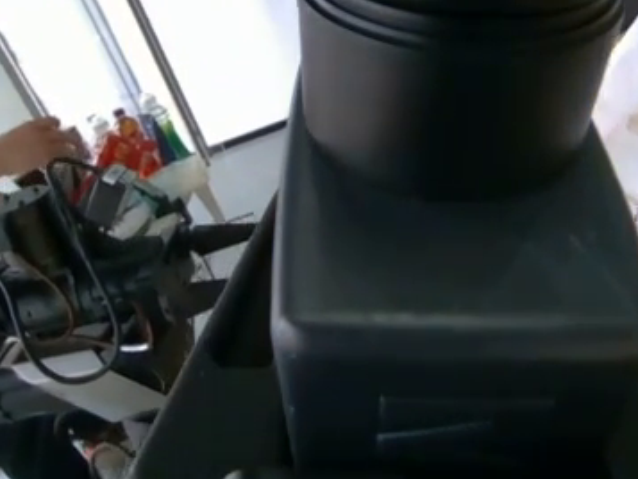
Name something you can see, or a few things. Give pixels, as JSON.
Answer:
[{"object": "bottle", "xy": [167, 129]}]

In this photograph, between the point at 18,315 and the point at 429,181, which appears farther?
the point at 18,315

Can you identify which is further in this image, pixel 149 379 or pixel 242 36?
pixel 242 36

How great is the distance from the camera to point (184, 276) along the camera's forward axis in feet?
1.77

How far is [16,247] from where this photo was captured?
1.606 ft

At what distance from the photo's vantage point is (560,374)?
5.6 cm

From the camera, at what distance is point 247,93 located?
339.1cm

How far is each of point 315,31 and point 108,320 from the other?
1.649 feet

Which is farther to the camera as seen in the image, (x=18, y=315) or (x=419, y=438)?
(x=18, y=315)

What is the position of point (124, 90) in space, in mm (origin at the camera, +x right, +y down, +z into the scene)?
(-1074, -829, 3249)

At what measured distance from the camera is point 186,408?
0.07 metres

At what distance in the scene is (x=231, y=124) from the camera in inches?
136.28

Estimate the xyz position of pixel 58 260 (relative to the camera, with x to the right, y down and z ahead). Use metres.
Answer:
(-0.221, 0.017, 0.510)

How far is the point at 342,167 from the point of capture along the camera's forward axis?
0.07m

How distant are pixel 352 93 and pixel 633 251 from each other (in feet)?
0.11

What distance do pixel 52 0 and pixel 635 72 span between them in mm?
3207

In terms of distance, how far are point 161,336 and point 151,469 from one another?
480 mm

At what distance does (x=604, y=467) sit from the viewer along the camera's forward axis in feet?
0.21
